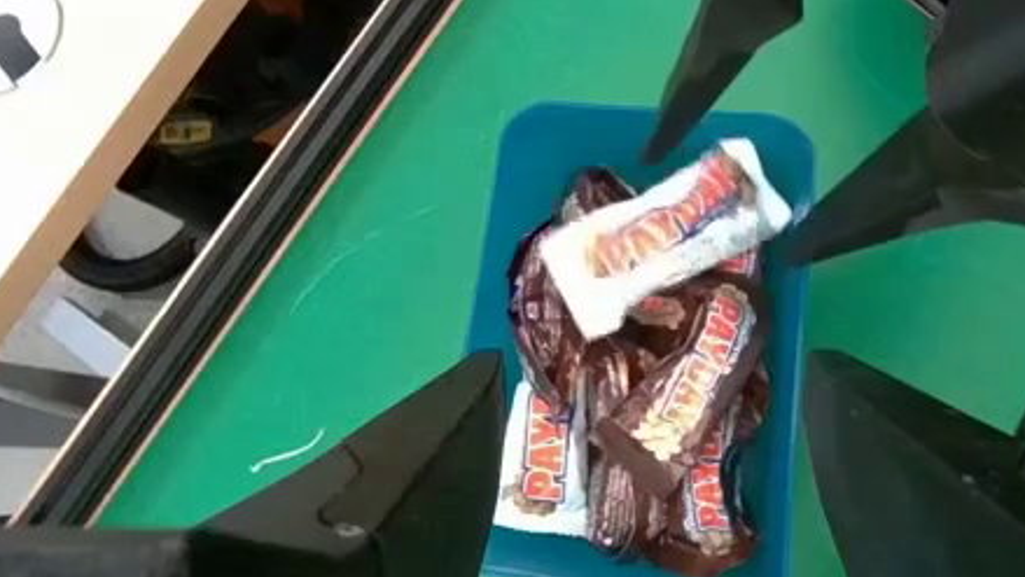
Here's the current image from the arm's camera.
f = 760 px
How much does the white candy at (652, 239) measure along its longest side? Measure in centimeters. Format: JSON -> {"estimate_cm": 9.6}
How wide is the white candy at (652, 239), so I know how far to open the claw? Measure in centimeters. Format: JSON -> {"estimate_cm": 4.0}
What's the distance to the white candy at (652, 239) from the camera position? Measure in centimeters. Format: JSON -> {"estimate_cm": 30.7}
